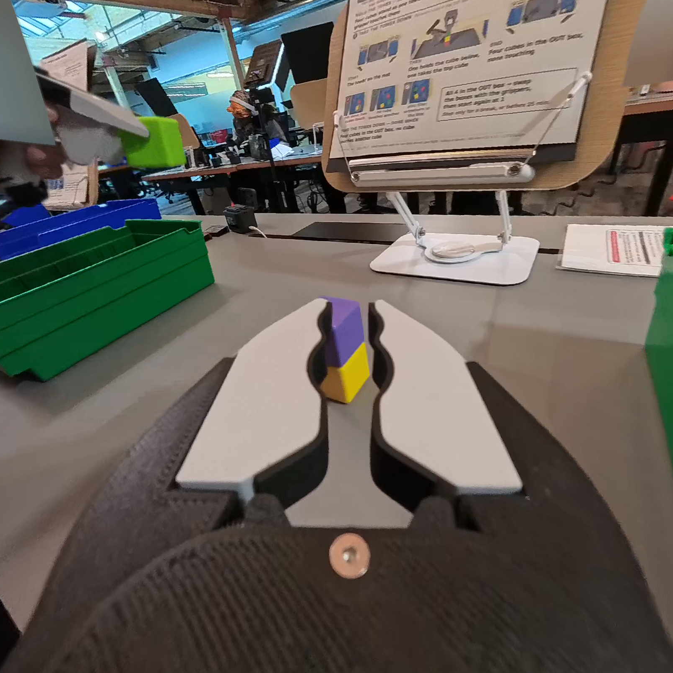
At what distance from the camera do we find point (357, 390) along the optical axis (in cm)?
30.3

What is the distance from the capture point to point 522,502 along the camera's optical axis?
62 mm

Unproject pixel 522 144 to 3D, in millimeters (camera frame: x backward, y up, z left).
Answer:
(-321, 192, -187)

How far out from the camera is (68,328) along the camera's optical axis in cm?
41.4

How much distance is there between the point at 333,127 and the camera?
0.446 metres

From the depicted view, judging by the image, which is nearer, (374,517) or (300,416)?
(300,416)

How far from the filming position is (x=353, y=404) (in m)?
0.297

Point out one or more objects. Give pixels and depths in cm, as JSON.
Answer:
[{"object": "yellow cube", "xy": [345, 377], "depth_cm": 28.0}, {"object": "purple cube", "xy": [343, 329], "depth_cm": 26.1}, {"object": "white stand", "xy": [454, 255], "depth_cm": 48.5}, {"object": "instruction sheet", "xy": [472, 37], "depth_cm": 33.3}]

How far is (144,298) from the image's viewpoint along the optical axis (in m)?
0.484

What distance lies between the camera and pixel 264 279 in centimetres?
55.8

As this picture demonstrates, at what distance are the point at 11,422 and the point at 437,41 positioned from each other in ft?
1.972

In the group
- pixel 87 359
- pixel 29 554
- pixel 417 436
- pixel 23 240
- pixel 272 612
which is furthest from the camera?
pixel 23 240

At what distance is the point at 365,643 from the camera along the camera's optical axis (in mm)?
44

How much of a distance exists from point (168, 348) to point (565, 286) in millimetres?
487

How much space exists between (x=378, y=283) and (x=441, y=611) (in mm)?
452

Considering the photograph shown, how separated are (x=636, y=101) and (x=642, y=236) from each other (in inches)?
50.66

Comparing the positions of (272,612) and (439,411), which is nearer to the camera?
(272,612)

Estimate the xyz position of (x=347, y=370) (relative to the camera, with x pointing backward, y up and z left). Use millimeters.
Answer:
(-281, -28, -11)
